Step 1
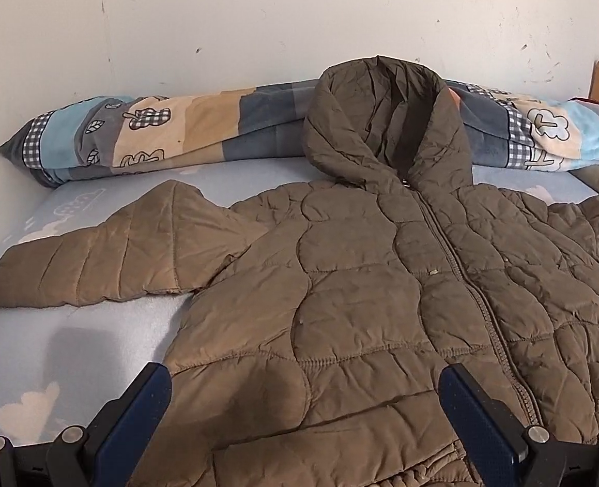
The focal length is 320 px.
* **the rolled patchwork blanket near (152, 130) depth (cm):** 59.5
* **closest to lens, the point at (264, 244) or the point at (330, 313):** point at (330, 313)
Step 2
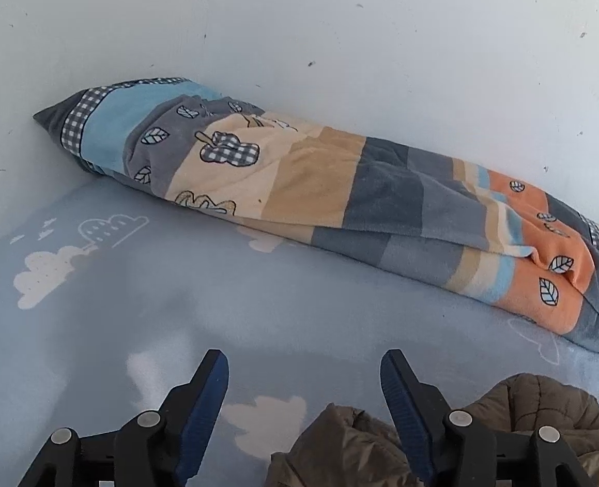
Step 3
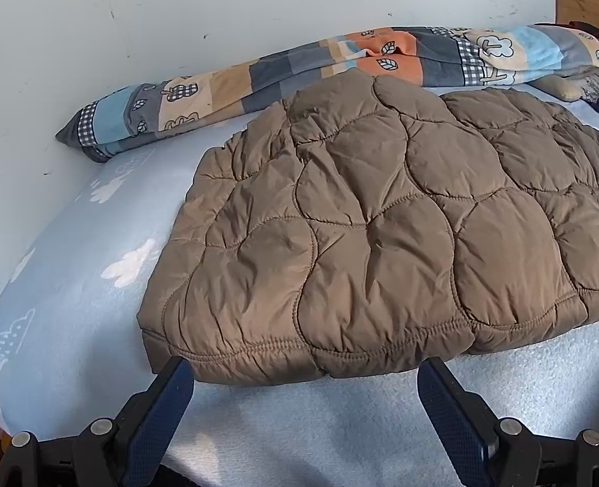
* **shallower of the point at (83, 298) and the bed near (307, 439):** bed near (307, 439)
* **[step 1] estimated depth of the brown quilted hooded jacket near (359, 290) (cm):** 25.4
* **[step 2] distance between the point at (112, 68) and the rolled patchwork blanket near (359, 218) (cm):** 66.1
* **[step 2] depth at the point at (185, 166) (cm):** 46.4
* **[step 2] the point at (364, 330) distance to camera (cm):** 37.8
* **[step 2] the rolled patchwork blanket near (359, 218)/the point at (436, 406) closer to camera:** point at (436, 406)
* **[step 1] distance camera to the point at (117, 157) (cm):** 59.0
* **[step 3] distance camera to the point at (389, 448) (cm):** 16.0
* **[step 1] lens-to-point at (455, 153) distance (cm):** 44.6
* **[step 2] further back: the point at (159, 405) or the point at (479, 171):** point at (479, 171)
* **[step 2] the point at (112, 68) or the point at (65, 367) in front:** point at (65, 367)
